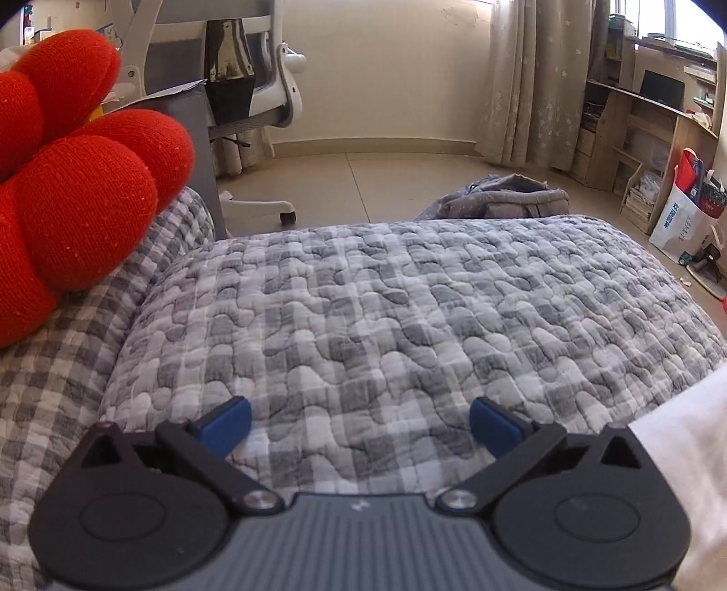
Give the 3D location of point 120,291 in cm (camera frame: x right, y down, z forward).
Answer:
(-22.7, -2.8, 26.5)

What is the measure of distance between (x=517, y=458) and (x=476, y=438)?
6.3cm

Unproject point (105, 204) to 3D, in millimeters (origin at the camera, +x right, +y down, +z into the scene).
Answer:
(-181, -83, 182)

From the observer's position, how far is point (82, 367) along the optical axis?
199 millimetres

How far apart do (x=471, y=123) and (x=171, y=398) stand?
86.60 inches

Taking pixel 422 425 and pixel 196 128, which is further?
pixel 196 128

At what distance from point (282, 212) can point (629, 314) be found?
1072 mm

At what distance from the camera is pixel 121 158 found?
0.20 m

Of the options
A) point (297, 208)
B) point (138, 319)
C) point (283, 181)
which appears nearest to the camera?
point (138, 319)

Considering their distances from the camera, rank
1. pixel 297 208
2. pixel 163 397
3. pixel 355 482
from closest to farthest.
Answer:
1. pixel 355 482
2. pixel 163 397
3. pixel 297 208

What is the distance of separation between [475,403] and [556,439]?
0.190ft

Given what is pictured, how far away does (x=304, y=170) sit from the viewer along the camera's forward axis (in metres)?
1.58

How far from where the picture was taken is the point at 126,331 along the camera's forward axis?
0.844 ft

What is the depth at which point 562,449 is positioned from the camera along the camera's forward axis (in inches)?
3.02

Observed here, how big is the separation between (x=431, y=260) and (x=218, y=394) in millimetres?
169

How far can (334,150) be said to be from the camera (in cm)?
180.5

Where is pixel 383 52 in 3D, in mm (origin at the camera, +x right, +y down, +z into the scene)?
(135, -1486, 1450)

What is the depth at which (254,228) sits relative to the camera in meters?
1.11

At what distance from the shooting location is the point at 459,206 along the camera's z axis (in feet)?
1.20

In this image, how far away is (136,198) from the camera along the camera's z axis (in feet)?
0.68

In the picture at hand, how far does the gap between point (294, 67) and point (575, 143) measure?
6.046 ft

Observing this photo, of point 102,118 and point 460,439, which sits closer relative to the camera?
point 460,439

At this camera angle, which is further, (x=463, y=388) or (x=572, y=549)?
(x=463, y=388)
